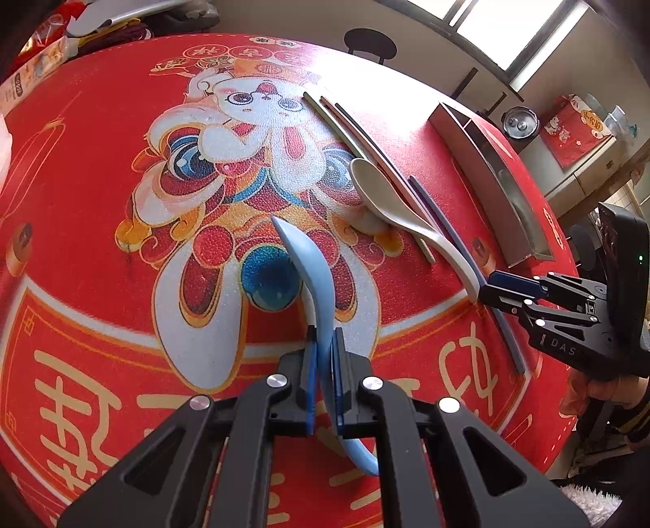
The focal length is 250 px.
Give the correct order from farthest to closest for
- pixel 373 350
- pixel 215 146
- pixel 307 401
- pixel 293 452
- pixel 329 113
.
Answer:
pixel 329 113 → pixel 215 146 → pixel 373 350 → pixel 293 452 → pixel 307 401

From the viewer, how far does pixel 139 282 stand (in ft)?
0.359

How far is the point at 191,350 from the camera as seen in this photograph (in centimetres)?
10.7

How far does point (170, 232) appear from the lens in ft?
0.415

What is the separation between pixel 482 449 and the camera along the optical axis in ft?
0.154

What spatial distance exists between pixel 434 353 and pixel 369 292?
0.210 ft

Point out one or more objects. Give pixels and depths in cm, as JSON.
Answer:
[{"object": "light blue spoon", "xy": [308, 264], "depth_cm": 11.0}]

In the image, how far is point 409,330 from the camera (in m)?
0.152

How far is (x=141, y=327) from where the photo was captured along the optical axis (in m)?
0.101

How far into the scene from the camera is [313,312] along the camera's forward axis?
13.7cm

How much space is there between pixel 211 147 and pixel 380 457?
0.682 ft

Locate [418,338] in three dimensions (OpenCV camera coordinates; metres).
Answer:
(0.063, 0.045, 0.152)

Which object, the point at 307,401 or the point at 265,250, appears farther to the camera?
the point at 265,250

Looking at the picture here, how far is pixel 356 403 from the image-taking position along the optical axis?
73 mm

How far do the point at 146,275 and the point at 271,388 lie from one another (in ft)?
0.310

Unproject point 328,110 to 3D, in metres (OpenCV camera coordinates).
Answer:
(0.005, -0.174, 0.233)

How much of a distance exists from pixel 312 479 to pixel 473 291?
0.561ft
